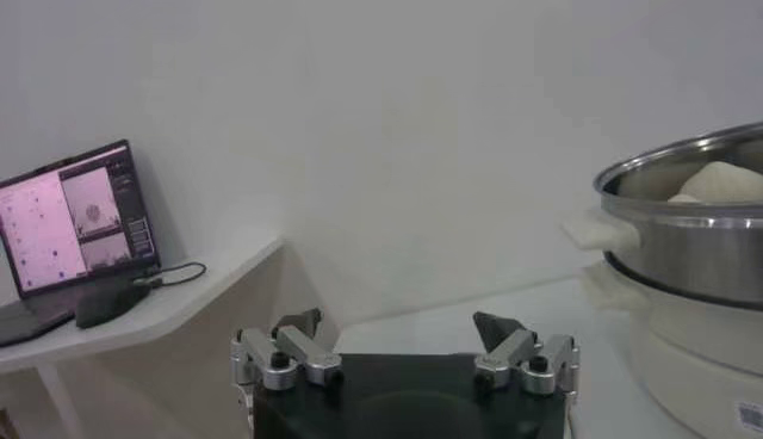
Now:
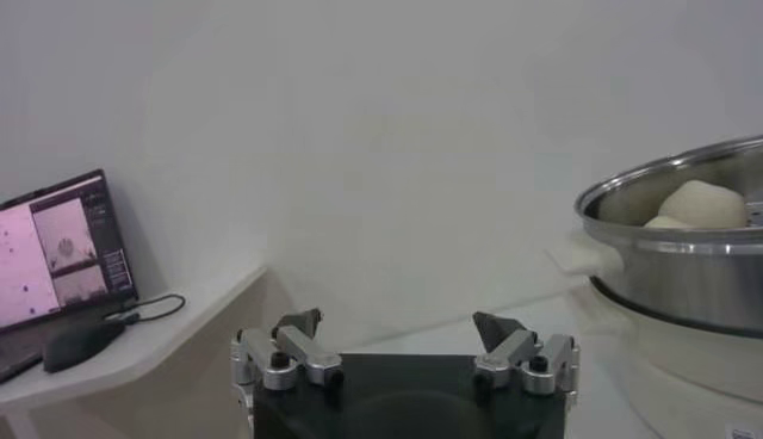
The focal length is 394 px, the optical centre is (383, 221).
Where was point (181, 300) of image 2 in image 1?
[202, 267]
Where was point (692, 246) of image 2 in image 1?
[711, 220]
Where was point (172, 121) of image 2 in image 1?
[194, 93]
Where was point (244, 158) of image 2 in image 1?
[265, 131]
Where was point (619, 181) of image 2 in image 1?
[640, 162]
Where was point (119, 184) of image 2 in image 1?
[143, 154]
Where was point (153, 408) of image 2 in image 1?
[172, 372]
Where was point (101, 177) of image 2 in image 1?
[126, 147]
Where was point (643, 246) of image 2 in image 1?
[661, 221]
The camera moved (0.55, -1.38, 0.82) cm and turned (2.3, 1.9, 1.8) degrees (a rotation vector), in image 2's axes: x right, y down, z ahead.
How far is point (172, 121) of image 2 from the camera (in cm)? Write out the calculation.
Same point in image 1: (194, 93)
Lens distortion: small
Without the rotation = (194, 93) rotated by (-2.3, -1.9, -1.8) degrees = (176, 114)
Parallax in y = 114 − 121 = -7 px, too small to triangulate
Depth by eye ≈ 71.8 cm
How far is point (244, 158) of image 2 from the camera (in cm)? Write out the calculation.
Same point in image 1: (265, 131)
Lens distortion: small
Without the rotation = (265, 131) rotated by (-2.3, -1.9, -1.8) degrees = (249, 151)
Parallax in y = 151 − 158 = -7 px, too small to triangulate
Depth by eye ≈ 71.3 cm
